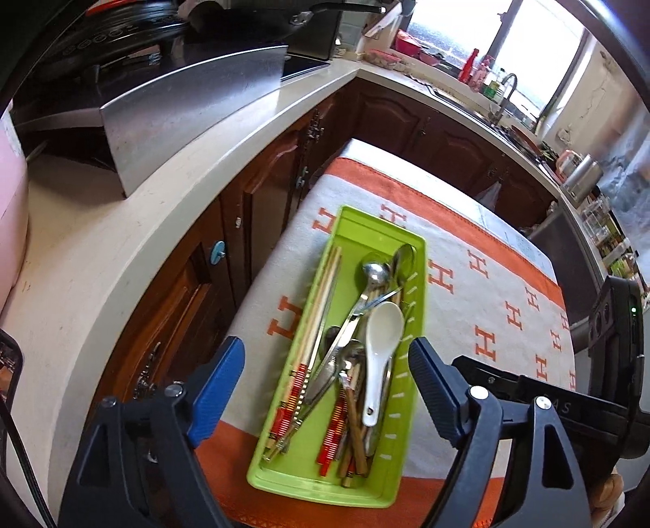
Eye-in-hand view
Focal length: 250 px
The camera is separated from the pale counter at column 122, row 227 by 147 mm.
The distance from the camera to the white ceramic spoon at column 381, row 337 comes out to 239 mm.
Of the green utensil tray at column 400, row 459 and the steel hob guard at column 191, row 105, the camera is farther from the steel hob guard.
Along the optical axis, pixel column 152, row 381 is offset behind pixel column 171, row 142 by 63 mm.
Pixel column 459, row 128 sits 756 mm from the camera.
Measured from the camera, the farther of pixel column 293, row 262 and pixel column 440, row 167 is pixel column 440, row 167.
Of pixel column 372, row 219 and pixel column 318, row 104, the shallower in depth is pixel column 372, row 219.
